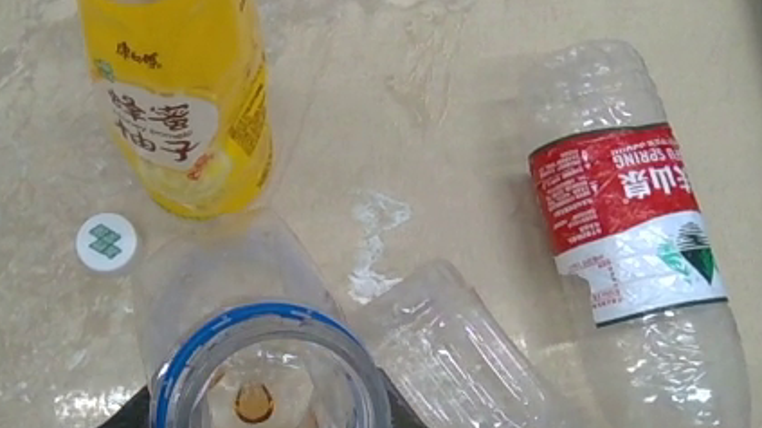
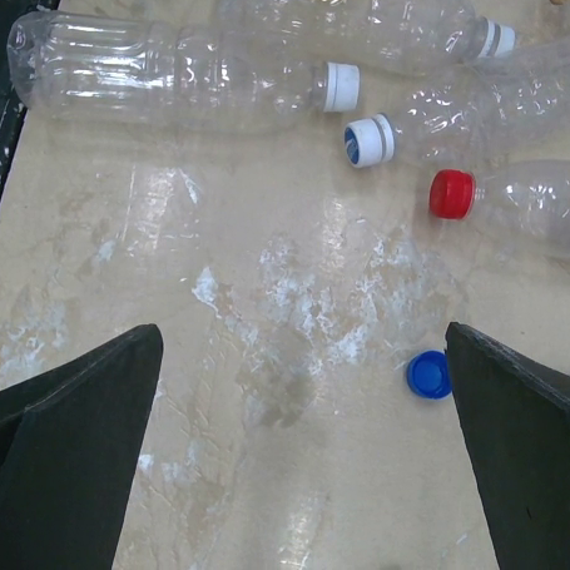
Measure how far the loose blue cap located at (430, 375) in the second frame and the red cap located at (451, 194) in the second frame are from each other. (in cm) approx. 11.7 cm
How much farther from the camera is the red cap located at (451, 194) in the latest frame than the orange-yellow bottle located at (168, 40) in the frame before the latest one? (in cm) 11.5 cm
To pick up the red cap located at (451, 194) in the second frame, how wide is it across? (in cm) approx. 2.8 cm
